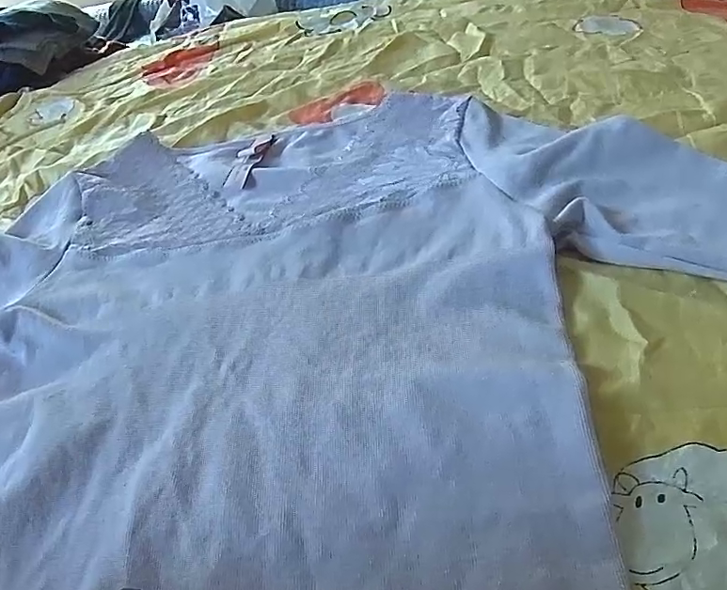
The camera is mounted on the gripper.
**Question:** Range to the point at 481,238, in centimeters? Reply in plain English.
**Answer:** The distance from the camera to the point at 481,238 is 32.3 cm.

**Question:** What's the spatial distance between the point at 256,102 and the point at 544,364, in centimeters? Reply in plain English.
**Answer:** distance from the point at 256,102 to the point at 544,364 is roughly 37.3 cm

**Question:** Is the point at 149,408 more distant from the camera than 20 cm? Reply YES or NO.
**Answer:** YES

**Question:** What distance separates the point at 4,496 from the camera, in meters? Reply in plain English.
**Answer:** The camera is separated from the point at 4,496 by 0.244 m.

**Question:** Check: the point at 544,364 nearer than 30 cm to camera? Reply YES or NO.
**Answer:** YES

